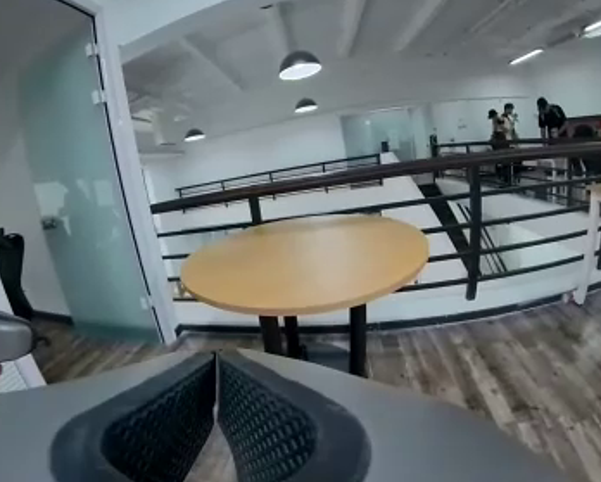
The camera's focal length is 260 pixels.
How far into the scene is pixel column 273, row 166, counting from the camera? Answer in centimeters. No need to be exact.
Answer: 663
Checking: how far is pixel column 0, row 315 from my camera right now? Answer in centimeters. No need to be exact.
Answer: 10
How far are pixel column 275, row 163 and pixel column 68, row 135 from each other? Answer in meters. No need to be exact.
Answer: 5.65
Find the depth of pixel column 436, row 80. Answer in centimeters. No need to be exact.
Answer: 584
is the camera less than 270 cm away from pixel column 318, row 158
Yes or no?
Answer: no
